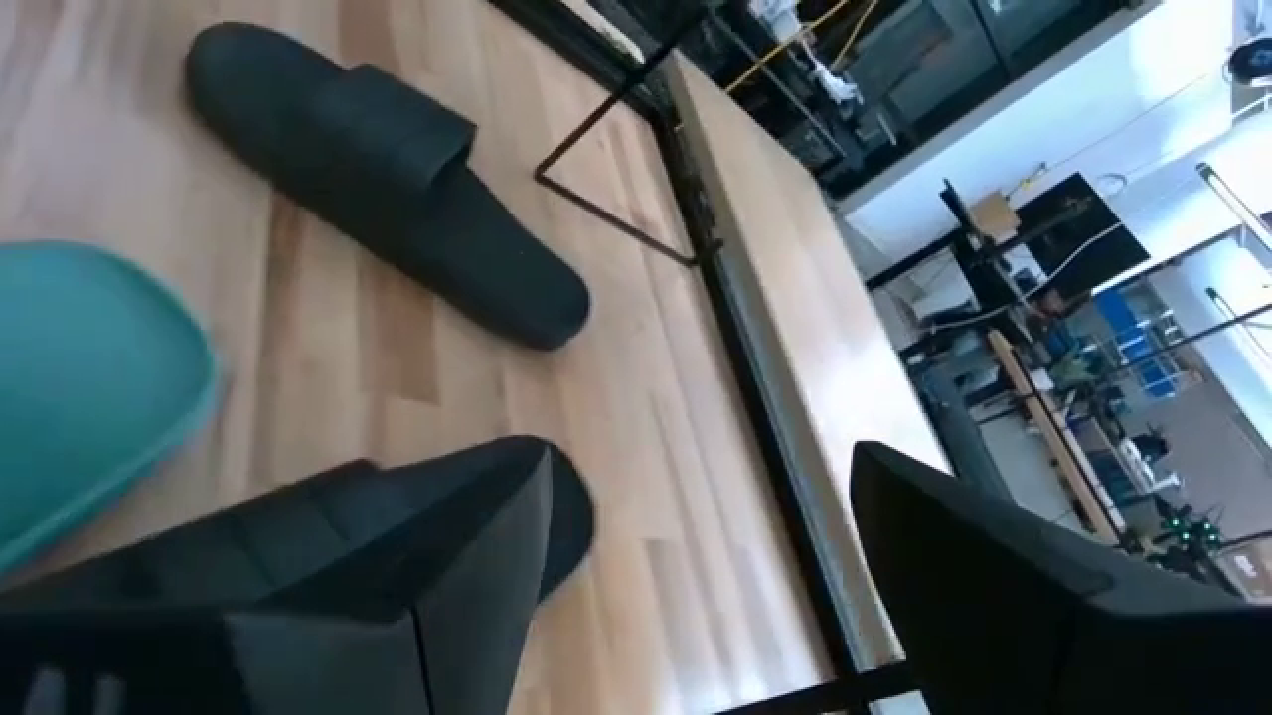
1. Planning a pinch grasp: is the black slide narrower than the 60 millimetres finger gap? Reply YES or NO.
NO
